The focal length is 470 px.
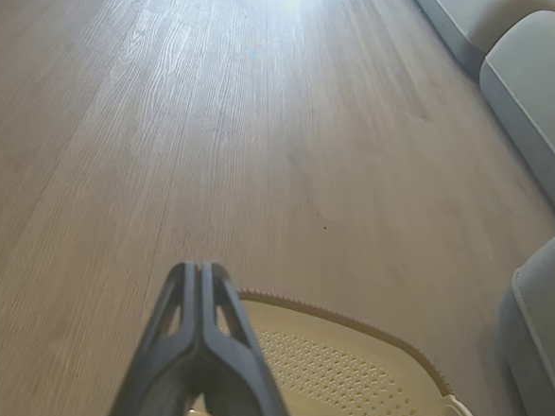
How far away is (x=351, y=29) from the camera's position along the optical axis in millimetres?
1802

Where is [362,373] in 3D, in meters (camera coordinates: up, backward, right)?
(-0.198, -0.563, 0.098)

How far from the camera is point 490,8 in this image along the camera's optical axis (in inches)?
72.39

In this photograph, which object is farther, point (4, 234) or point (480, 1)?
point (480, 1)

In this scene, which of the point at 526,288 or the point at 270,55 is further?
the point at 270,55

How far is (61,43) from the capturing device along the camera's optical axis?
955 millimetres

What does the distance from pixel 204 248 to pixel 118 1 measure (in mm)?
845

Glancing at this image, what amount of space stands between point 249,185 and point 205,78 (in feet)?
1.21

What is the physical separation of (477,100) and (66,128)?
1.49 m

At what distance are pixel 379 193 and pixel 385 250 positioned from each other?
0.589ft

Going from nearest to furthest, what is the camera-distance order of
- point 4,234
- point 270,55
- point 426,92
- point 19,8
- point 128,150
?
point 4,234 < point 128,150 < point 19,8 < point 270,55 < point 426,92

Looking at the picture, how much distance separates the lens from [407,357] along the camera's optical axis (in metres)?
0.54

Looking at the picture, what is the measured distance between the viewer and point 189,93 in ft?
3.38

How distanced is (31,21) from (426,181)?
3.258 feet

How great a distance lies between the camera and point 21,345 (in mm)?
494

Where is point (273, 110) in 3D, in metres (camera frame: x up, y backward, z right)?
(0.235, -1.128, -0.014)

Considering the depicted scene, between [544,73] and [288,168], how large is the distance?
0.99m

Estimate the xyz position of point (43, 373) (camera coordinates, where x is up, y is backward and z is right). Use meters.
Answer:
(-0.188, -0.485, -0.263)

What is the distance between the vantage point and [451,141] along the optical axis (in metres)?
1.42

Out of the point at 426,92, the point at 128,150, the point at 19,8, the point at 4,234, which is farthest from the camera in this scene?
the point at 426,92

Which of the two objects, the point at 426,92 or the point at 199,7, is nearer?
the point at 199,7

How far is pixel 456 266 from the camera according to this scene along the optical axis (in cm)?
98.0

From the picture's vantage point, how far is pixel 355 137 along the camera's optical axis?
119.5 centimetres
